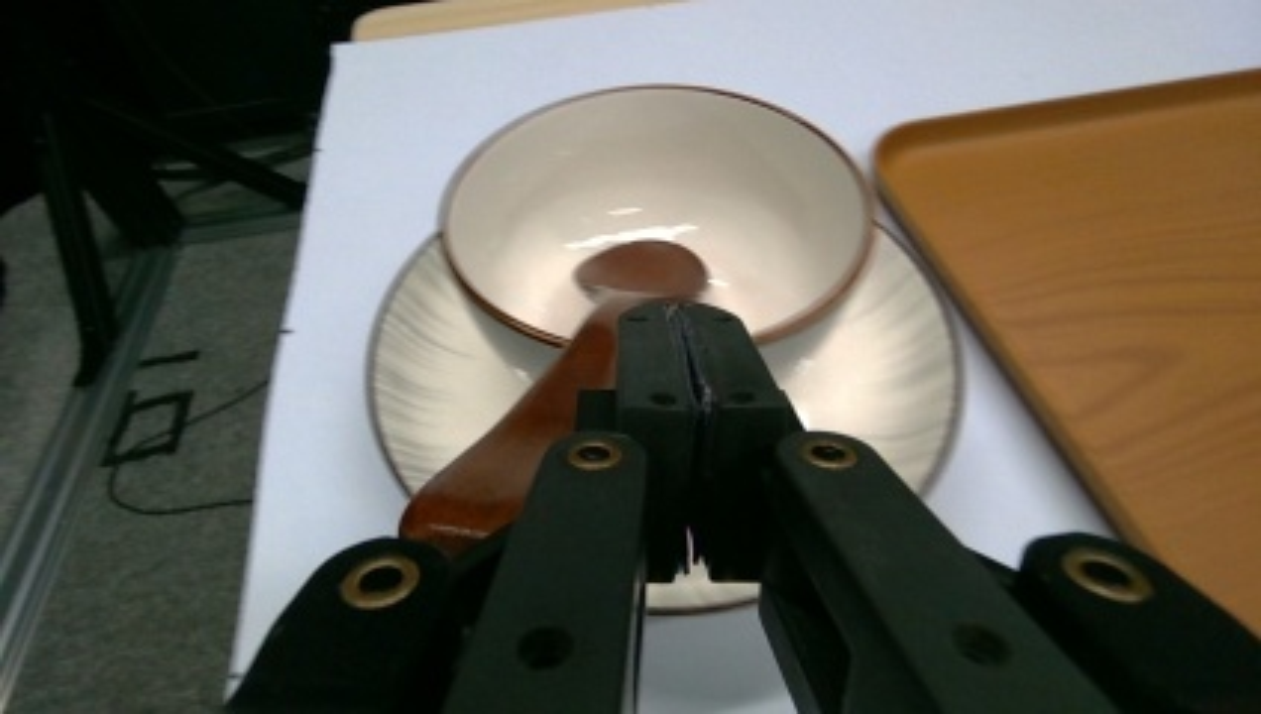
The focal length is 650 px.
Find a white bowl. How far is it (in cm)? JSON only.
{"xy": [685, 165], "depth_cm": 21.8}
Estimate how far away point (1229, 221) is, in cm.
26.4
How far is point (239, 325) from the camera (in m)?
1.164
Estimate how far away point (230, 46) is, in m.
1.316
